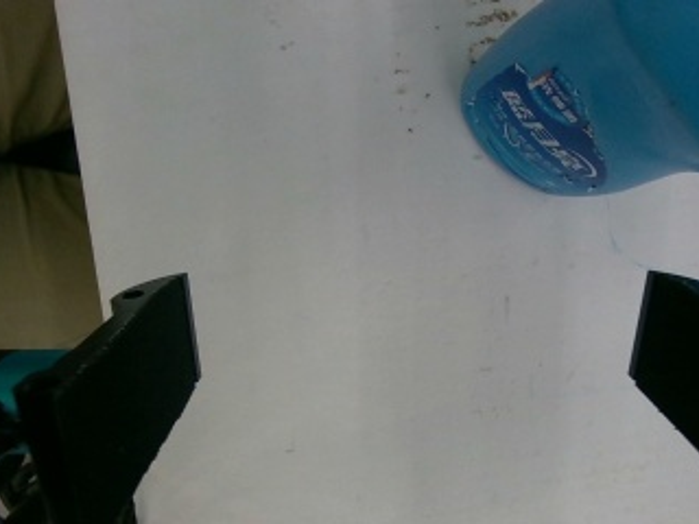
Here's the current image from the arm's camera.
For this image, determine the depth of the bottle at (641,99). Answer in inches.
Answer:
It's 4.9 in away.
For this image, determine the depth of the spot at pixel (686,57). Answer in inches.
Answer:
It's 4.2 in away.
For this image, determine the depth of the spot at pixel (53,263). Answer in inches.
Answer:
It's 15.6 in away.
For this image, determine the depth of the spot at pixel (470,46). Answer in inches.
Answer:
It's 10.3 in away.
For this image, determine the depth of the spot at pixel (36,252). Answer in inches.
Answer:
It's 15.6 in away.
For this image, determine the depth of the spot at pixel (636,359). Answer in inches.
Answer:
It's 3.8 in away.
